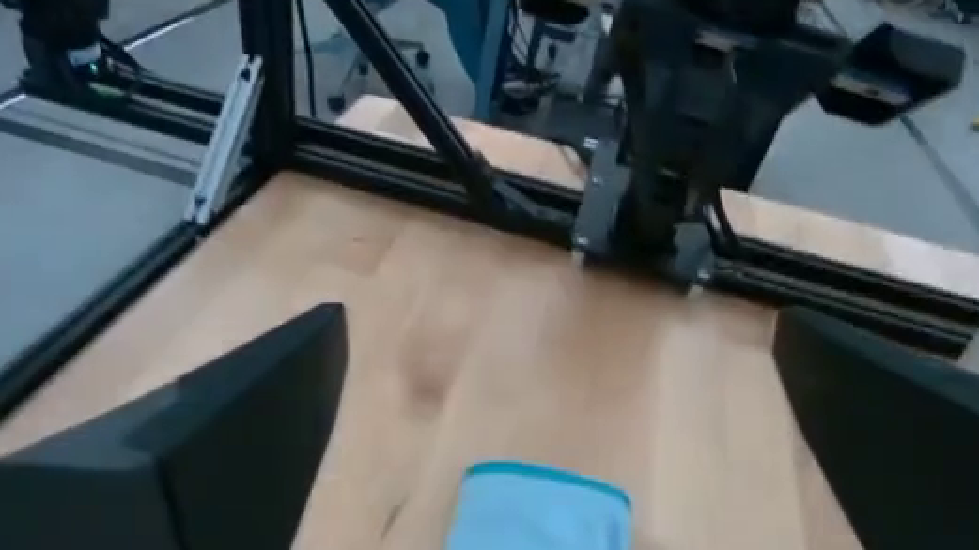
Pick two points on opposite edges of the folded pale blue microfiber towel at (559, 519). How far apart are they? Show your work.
True size ≈ 10.1 cm
Opposite edges: (451, 519), (632, 519)
Apparent size = 632 − 451 = 181 px
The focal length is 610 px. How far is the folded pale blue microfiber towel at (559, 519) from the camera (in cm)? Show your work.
Depth = focal length × true size / apparent size = 610 × 10.1 / 181 = 34.0 cm
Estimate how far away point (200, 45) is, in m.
2.762
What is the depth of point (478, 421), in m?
0.397
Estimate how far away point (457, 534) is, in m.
0.329
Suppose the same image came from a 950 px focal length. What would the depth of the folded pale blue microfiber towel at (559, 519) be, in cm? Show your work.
Depth = focal length × true size / apparent size = 950 × 10.1 / 181 = 53.0 cm
